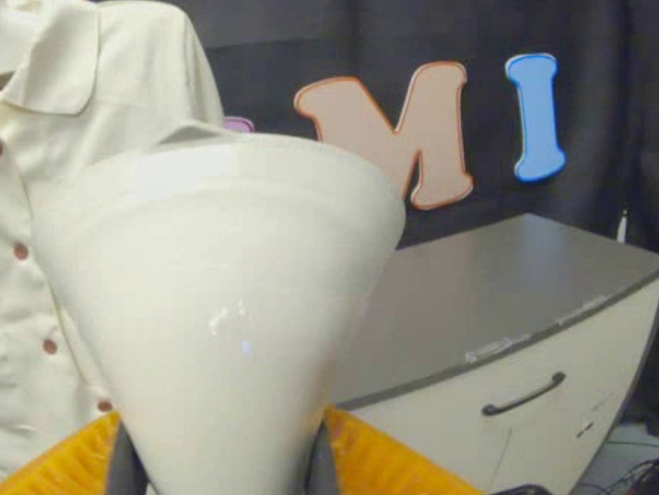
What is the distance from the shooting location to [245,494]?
0.101m

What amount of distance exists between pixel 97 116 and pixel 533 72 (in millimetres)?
839

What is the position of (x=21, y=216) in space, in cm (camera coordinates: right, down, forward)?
(-21.4, -2.1, 28.0)

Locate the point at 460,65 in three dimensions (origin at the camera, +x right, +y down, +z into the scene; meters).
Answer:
(0.250, -0.362, 0.772)

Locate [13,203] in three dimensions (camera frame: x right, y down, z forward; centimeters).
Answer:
(-21.9, -3.1, 27.7)

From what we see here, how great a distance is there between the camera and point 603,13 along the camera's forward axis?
81.2 cm

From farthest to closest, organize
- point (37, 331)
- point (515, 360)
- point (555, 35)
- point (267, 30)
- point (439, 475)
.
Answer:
point (555, 35) > point (267, 30) > point (515, 360) > point (37, 331) > point (439, 475)

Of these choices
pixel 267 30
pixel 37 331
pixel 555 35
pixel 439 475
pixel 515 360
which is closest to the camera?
pixel 439 475

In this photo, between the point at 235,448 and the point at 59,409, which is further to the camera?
the point at 59,409

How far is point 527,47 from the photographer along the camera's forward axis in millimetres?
804

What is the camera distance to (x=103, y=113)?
29.7cm

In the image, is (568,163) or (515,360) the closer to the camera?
(515,360)

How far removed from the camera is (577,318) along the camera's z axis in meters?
0.416

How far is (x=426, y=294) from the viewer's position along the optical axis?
0.521m

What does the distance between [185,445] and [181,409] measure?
0.011m

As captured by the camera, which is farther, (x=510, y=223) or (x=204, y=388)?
(x=510, y=223)

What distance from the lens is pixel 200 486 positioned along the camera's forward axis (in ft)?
0.325

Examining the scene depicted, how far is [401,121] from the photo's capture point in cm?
77.2

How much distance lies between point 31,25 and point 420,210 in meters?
0.699

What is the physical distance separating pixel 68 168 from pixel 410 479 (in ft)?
1.006

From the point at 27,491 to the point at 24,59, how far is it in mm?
324

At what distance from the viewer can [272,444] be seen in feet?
0.345

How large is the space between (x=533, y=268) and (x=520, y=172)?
0.424 meters
